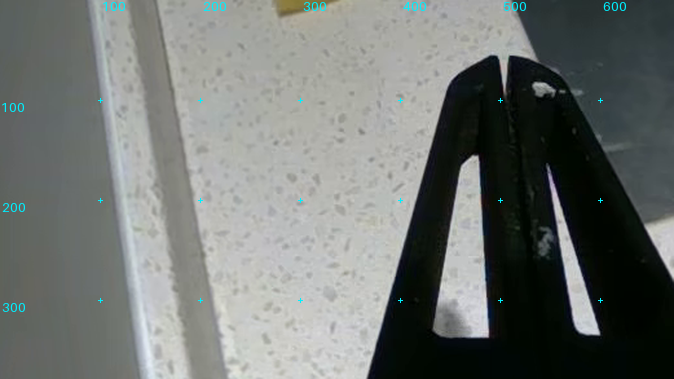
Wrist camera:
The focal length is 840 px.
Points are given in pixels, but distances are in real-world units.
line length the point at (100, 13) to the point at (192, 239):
9.9 centimeters
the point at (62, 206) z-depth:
28.2 centimeters
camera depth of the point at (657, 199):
54.2 centimeters
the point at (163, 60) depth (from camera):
38.6 centimeters
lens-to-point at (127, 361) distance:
28.5 centimeters
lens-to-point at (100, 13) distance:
34.7 centimeters
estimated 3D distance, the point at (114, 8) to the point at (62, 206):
10.4 centimeters
